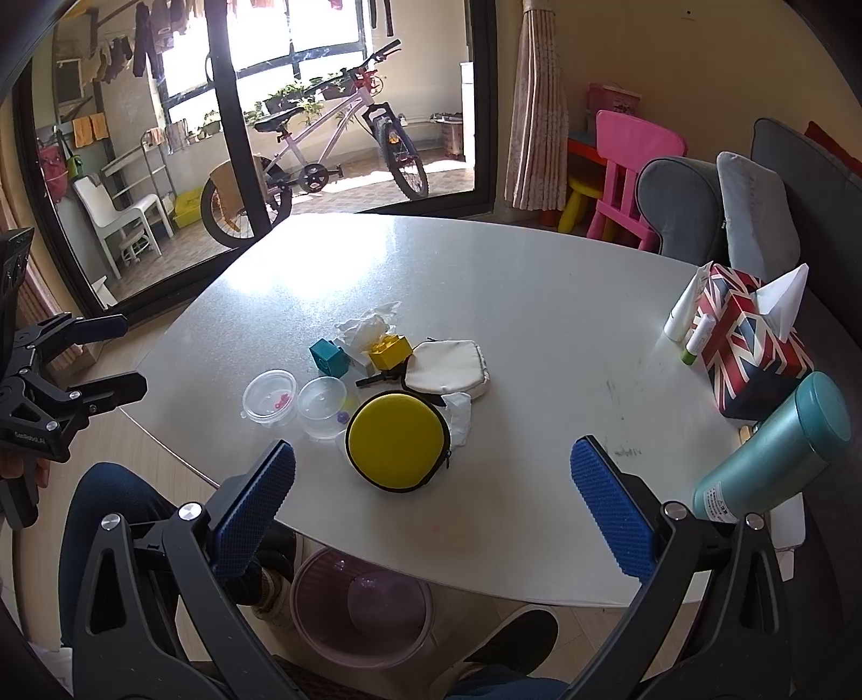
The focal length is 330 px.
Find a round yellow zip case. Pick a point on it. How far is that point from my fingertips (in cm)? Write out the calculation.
Where the fingertips would meet: pixel (433, 440), depth ≈ 12.9 cm
Round yellow zip case: pixel (396, 438), depth ≈ 24.0 cm
Forward = object depth - fingertip depth = 24.0 - 12.9 = 11.1 cm
Right of the fingertips ≈ -2.6 cm
Down from the fingertips ≈ 3.0 cm
Straight-line distance = sqrt(forward^2 + right^2 + down^2) = sqrt(11.1^2 + (-2.6)^2 + 3.0^2) = 11.8 cm
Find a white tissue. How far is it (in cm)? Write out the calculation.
Position in the image: (456, 417)
Edges: (455, 393), (458, 446)
Size in pixels = sqrt((458 - 455)^2 + (446 - 393)^2) = 53 px
True size ≈ 4.3 cm
Distance from the camera = focal length * true size / size in pixels = 330 * 4.3 / 53 = 26.8 cm
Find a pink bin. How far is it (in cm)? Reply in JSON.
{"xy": [360, 613], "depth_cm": 47.3}
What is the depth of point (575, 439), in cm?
26.8
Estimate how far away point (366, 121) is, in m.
1.397
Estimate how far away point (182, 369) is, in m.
0.355
